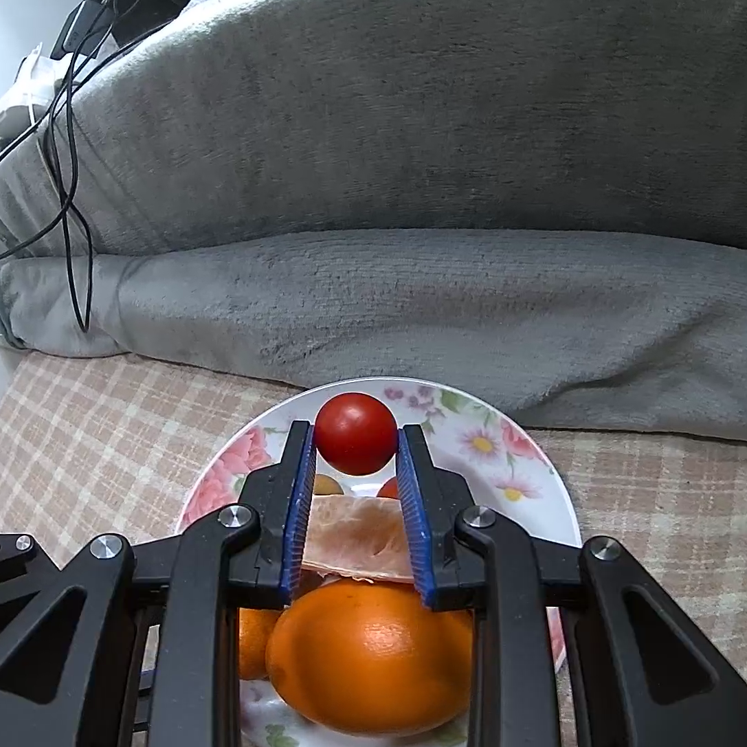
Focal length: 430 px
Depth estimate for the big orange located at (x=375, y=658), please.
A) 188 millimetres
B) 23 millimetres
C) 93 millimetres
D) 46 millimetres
C

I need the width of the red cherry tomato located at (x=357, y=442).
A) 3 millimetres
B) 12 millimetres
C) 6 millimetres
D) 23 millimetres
D

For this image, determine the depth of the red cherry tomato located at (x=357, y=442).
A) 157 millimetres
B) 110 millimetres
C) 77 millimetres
B

